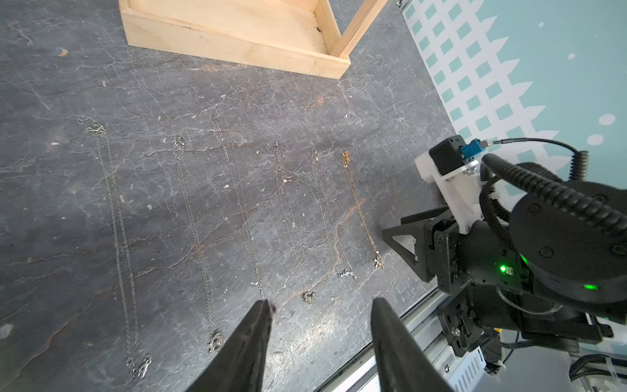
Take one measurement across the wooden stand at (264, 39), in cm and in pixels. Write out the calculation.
Real span ~ 30.2 cm
Edges: (127, 39), (359, 39)
Span in the image = 359 - 127 = 232 px
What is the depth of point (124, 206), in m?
0.195
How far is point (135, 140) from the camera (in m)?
0.215
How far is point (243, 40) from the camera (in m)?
0.275
